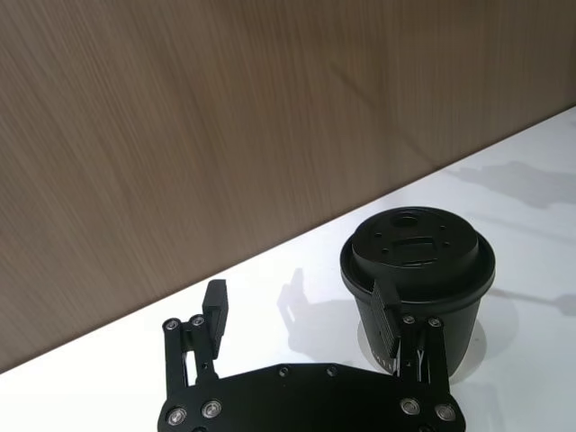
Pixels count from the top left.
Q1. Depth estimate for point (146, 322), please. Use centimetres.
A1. About 36.6 centimeters

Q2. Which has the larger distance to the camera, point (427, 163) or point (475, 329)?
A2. Point (427, 163)

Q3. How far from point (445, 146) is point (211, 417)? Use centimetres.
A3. About 48.1 centimeters

